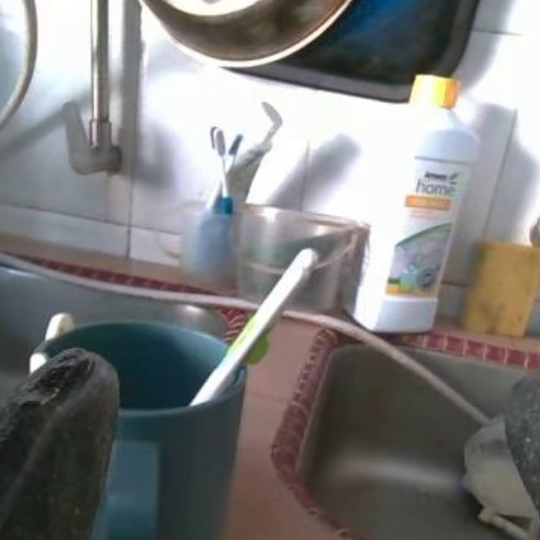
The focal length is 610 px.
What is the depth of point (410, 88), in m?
0.57
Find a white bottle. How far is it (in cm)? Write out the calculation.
Pixel: (395, 301)
Endpoints: (384, 332), (459, 84)
Size in the image = √((459 − 384)² + (332 − 84)²) = 259 px
Actual size ≈ 22.8 cm
Distance = focal length × actual size / size in the image = 610 × 22.8 / 259 = 53.7 cm
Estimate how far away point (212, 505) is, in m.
0.23
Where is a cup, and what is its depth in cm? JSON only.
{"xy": [170, 357], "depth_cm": 27.7}
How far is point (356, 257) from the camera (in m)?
0.58
